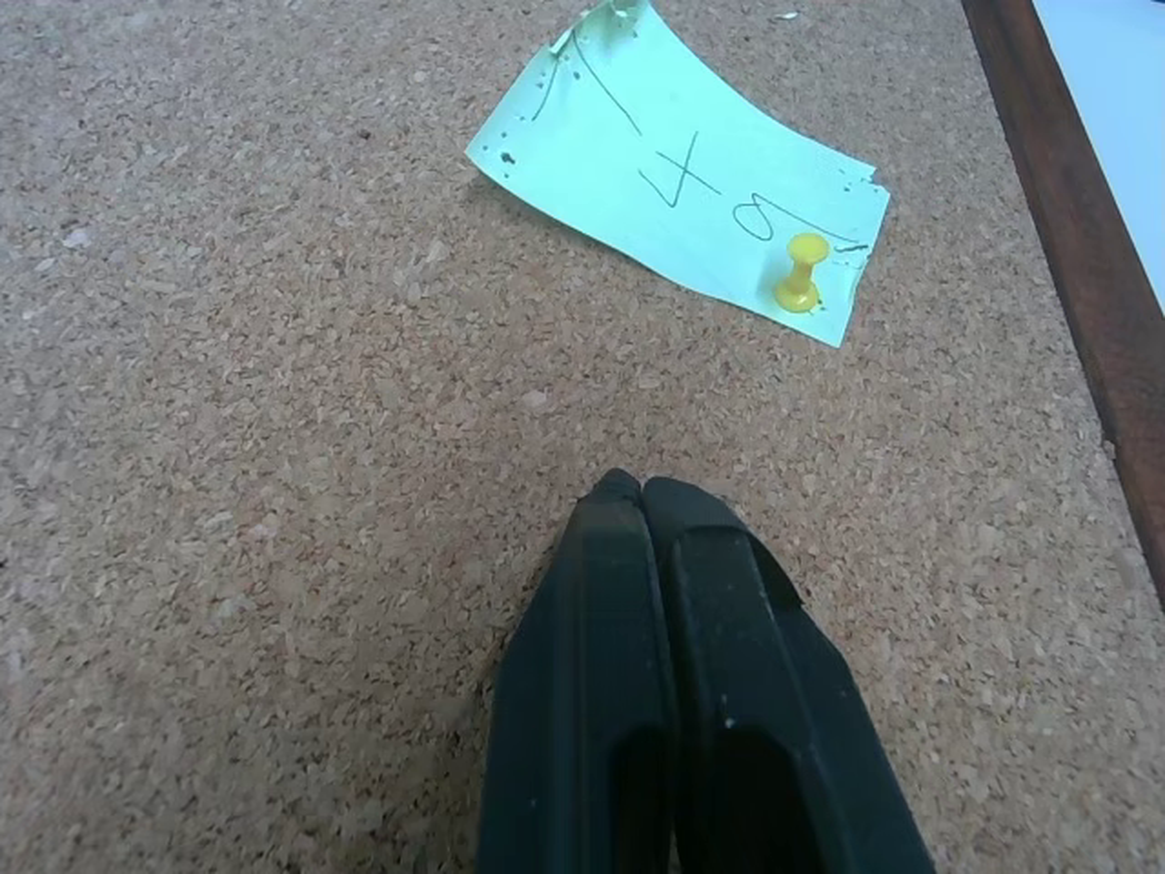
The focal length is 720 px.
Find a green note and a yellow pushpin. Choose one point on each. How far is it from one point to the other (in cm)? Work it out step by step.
Green note: at (616, 135), depth: about 13.8 cm
Yellow pushpin: at (798, 295), depth: about 12.6 cm
Gap across the image: about 4.6 cm
Depth gap = 13.8 - 12.6 = 1.2 cm
Distance = sqrt(gap across the image^2 + depth gap^2) = sqrt(4.6^2 + 1.2^2) = 4.8 cm
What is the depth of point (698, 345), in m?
0.121
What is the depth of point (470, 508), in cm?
10.2
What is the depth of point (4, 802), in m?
0.079
